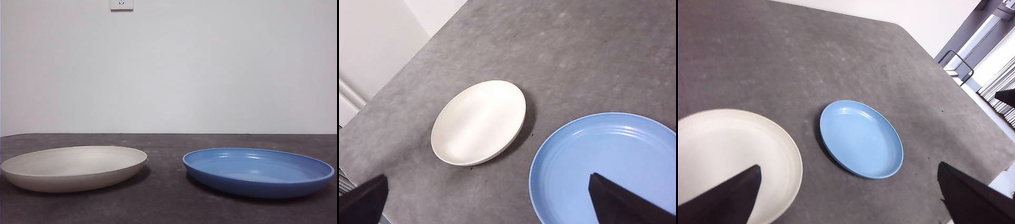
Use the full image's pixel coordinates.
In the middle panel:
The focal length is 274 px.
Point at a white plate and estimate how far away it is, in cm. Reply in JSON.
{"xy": [478, 123], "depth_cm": 54.0}
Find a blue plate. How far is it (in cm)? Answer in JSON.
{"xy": [612, 155], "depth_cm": 37.8}
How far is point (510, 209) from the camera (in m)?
0.401
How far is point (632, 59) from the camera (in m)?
0.472
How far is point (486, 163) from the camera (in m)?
0.474
